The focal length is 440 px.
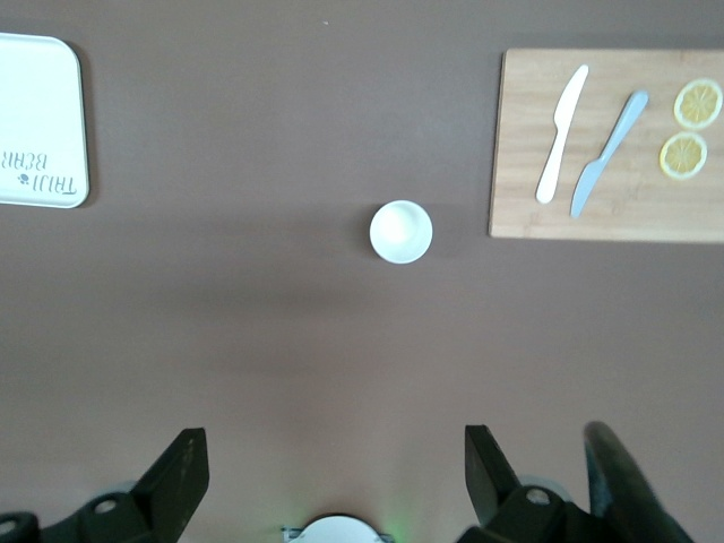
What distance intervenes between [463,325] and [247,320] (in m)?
0.322

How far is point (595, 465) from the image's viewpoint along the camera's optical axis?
0.110 m

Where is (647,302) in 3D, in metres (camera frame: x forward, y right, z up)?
(0.631, 0.411, -0.043)

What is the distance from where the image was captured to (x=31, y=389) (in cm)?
69.5

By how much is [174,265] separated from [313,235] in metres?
0.211

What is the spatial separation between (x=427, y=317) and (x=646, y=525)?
1.830 feet

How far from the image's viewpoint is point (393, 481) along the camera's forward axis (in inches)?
28.16

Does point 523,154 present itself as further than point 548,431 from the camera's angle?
No

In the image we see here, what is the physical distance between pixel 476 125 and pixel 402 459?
522 millimetres

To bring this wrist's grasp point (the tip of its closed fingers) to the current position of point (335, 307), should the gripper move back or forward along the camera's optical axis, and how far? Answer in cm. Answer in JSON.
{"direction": "forward", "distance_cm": 48.3}

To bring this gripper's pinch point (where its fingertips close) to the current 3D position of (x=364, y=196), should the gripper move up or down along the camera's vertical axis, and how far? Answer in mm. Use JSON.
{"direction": "up", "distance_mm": 167}

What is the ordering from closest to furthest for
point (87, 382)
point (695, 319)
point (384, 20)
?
point (384, 20), point (695, 319), point (87, 382)

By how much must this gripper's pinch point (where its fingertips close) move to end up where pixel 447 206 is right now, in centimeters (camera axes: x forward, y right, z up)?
(44.5, 12.6, 15.3)

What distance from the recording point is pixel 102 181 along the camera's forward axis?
613mm

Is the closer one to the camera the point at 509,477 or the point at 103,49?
the point at 509,477

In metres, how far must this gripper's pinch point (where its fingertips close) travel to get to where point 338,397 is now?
0.535

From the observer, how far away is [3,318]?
2.189 ft

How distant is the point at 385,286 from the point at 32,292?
1.749 feet

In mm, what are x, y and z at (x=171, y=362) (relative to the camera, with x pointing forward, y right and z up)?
(676, -300, -139)

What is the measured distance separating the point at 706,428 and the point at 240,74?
0.866 metres

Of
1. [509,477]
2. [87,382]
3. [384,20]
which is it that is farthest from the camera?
[87,382]

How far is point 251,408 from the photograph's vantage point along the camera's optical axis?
0.691 metres

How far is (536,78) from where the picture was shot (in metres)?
0.558

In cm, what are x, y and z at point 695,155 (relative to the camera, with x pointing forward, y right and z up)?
(57.2, 43.7, 15.6)

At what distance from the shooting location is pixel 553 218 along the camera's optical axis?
59.6 centimetres

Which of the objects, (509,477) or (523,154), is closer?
(509,477)

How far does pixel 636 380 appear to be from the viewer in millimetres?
660
